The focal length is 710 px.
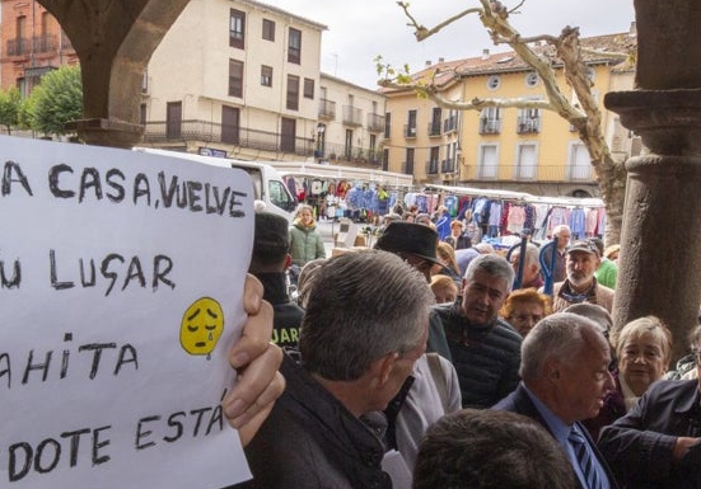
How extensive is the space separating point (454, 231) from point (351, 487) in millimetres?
14818

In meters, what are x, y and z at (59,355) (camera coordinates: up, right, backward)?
(-0.14, -0.36, -0.84)

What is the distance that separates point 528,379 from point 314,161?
40.9 m

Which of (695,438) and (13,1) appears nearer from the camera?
(695,438)

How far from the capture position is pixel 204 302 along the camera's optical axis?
102 centimetres

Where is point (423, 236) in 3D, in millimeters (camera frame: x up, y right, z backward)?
(26, 384, -3987)

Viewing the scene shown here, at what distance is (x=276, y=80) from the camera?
42138 millimetres

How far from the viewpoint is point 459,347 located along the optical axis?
3556mm

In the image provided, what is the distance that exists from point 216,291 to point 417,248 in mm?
2976

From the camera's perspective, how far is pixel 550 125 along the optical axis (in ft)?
139

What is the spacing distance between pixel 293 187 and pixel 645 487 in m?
19.7

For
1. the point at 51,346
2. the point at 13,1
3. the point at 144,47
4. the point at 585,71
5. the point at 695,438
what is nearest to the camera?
the point at 51,346

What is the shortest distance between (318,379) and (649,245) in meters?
1.99

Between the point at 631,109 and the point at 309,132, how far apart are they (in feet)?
143

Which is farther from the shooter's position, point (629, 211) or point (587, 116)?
point (587, 116)

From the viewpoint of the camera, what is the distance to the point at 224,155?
2917cm

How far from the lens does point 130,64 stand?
5036 millimetres

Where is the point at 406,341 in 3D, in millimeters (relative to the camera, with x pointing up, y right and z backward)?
(-233, 127, -1682)

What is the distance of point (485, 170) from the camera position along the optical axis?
45.4m

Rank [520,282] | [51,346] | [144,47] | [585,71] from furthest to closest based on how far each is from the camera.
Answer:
1. [585,71]
2. [520,282]
3. [144,47]
4. [51,346]

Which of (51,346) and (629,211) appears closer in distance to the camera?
(51,346)

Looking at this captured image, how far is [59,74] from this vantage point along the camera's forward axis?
32196 mm

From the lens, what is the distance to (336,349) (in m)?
1.63
